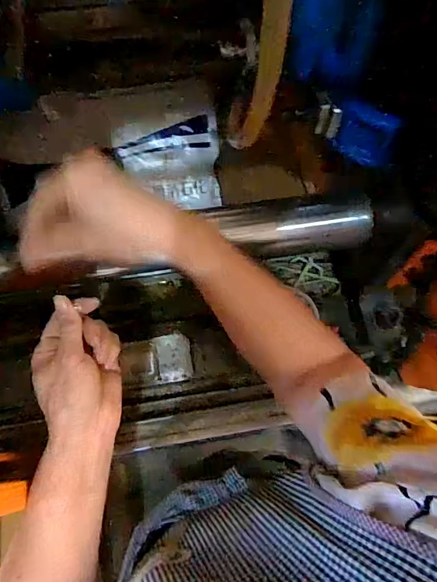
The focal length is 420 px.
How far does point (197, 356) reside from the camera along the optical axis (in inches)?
24.59

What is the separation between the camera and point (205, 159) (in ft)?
3.459

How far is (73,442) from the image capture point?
1.094ft

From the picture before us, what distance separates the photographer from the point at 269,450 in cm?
59.0

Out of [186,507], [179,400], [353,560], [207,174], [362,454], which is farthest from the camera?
[207,174]

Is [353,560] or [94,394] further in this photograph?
[94,394]

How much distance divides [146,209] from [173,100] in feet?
2.633

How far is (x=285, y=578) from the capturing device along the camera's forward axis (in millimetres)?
261

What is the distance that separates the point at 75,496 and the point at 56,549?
38mm

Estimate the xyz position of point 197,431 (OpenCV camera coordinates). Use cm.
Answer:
(-3.1, 20.5, 61.6)

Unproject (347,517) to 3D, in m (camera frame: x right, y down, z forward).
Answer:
(0.079, 0.138, 0.259)

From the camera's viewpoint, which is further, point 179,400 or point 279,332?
point 179,400

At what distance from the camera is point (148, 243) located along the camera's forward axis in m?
0.316

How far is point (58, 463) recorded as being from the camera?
327 millimetres

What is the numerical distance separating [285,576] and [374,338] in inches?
16.81

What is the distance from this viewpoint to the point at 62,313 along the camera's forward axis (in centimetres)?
36.6

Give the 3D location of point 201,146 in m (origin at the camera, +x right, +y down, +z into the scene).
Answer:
(-0.041, -0.356, 1.045)

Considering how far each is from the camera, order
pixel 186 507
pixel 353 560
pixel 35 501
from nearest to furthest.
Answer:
pixel 353 560 → pixel 35 501 → pixel 186 507

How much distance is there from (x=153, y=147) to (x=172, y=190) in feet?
0.365

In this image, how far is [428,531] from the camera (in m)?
0.216

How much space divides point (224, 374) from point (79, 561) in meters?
0.322

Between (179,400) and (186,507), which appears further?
(179,400)

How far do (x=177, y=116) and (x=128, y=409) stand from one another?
0.719 m
